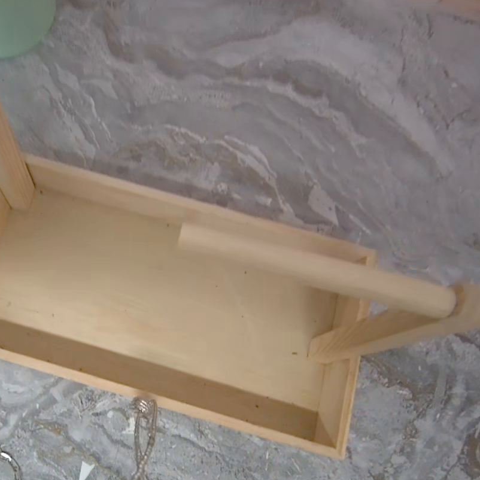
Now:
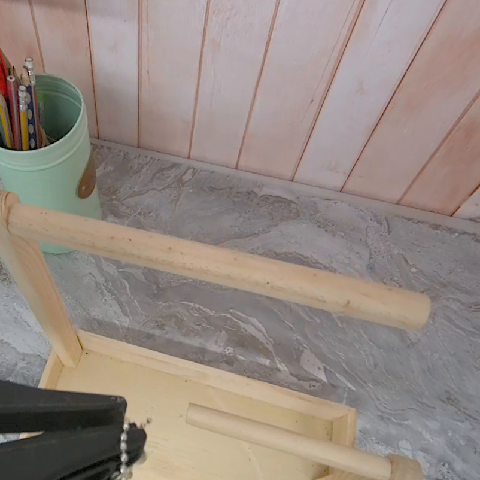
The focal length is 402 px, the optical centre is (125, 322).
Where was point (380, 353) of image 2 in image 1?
[404, 190]
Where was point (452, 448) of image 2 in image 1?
hidden
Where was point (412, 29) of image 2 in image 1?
out of view
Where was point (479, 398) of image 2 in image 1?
out of view
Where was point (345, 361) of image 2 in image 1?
[361, 200]
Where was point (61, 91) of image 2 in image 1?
out of view
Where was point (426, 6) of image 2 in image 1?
out of view
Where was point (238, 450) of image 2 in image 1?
[229, 306]
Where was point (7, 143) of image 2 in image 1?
out of view
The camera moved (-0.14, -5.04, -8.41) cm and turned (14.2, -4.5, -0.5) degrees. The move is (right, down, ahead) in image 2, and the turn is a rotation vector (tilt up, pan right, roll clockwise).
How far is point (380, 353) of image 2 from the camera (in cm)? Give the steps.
Same point in image 1: (404, 190)
Lens distortion: small, but non-square pixels can throw off triangulation
Depth by eye: about 43.7 cm
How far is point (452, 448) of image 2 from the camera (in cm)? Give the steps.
Same point in image 1: hidden, so can't triangulate
Depth by eye: about 39.3 cm
